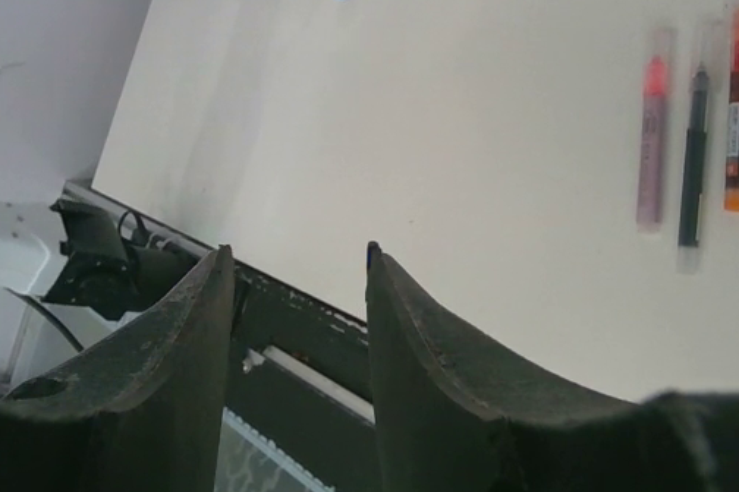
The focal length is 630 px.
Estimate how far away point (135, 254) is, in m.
0.582
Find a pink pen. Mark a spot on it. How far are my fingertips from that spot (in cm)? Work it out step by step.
Where the fingertips would meet: at (299, 264), depth ≈ 14.9 cm
Pink pen: at (664, 37), depth ≈ 37.4 cm
Ahead = object depth - fingertip depth = 37.4 - 14.9 = 22.5 cm
Right of the fingertips ≈ 21.5 cm
Down from the fingertips ≈ -10.9 cm
Distance = √(ahead² + right² + down²) = √(22.5² + 21.5² + (-10.9)²) = 33.0 cm
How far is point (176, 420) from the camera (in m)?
0.080
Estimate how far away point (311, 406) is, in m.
0.489
